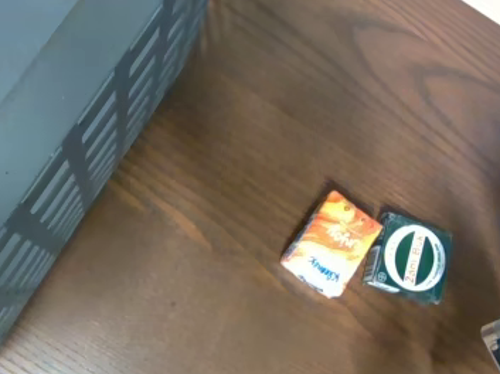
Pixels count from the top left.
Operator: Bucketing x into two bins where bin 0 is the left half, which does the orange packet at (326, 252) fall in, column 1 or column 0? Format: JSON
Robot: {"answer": "column 1"}
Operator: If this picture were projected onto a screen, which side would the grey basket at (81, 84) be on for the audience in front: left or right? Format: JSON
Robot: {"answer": "left"}
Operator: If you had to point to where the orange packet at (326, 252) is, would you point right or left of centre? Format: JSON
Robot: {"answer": "right"}
